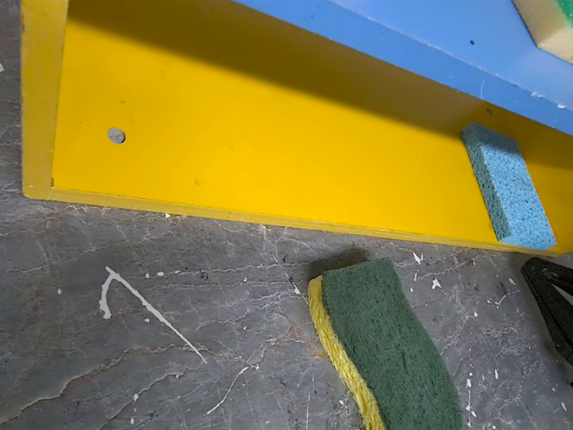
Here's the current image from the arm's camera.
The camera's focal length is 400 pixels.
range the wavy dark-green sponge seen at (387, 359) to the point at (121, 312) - 15.7 centimetres
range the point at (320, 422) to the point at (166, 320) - 10.6 centimetres
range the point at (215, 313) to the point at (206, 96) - 13.5 centimetres
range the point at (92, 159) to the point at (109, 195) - 2.1 centimetres
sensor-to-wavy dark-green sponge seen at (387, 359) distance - 24.1 centimetres
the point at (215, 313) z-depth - 21.8 centimetres
